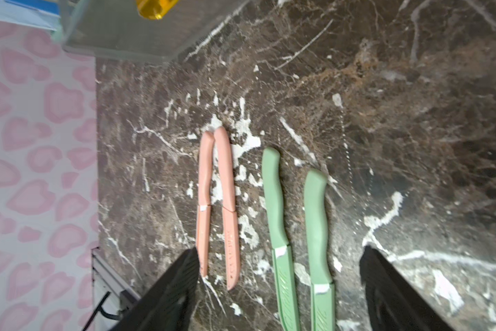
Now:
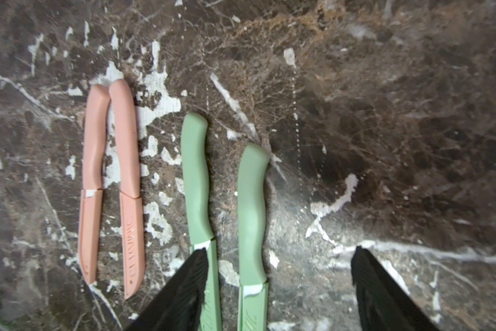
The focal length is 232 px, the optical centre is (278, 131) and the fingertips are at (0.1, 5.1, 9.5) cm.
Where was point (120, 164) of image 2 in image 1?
[221, 186]
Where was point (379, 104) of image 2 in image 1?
[414, 132]
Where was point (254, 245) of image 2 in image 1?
[320, 251]
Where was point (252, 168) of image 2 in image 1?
[314, 188]
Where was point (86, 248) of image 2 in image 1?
[201, 249]
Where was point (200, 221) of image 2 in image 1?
[278, 230]
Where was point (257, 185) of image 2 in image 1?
[319, 202]
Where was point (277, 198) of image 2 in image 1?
[336, 212]
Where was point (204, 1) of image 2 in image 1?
[273, 66]
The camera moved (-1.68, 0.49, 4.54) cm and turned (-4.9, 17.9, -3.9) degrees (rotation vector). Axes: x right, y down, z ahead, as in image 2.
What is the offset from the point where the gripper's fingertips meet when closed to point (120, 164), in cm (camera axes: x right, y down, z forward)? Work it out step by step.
Match in image 1: (221, 186)
Lens distortion: small, but non-square pixels can throw off triangulation
Depth by eye ≈ 18.6 cm
Right of the camera = (x − centre x) × depth ÷ focal length = (120 − 278) × 18.6 ÷ 232 = -12.7 cm
Down from the camera = (y − centre y) × depth ÷ focal length = (164 − 131) × 18.6 ÷ 232 = 2.6 cm
Offset = (right, down, depth) − fingertips = (-12.7, 2.6, 18.6) − (0.1, 5.1, 9.5) = (-12.8, -2.5, 9.1) cm
Would closing now pinch that exact spot? no
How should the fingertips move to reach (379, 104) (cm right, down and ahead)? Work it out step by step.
Match in image 1: (414, 132)
Lens distortion: small
Corrected for the turn = (414, 132) rotated by (4.9, -17.9, 3.9) degrees = (330, 119)
Disparity in x = 330 − 379 = -49 px
Pixels from centre = 330 − 278 = 52 px
Depth = (focal length × move right − pixels from centre × move ahead) ÷ disparity = (232 × (-1.68) − 52 × 4.54) ÷ (-49) = (-389.76 − 236.08) ÷ (-49) = -625.84 ÷ (-49) = 12.8 cm
Right of the camera = (x − centre x) × depth ÷ focal length = (379 − 278) × 12.8 ÷ 232 = 5.6 cm
Down from the camera = (y − centre y) × depth ÷ focal length = (104 − 131) × 12.8 ÷ 232 = -1.5 cm
Offset = (right, down, depth) − fingertips = (5.6, -1.5, 12.8) − (0.1, 5.1, 9.5) = (5.5, -6.6, 3.3) cm
Would closing now pinch that exact spot? no
